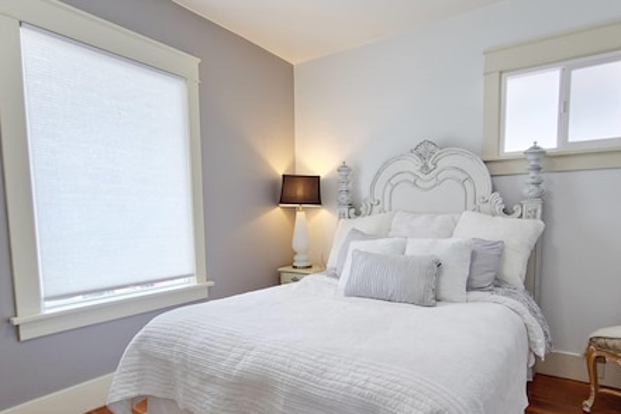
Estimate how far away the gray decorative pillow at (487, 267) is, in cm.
226.0
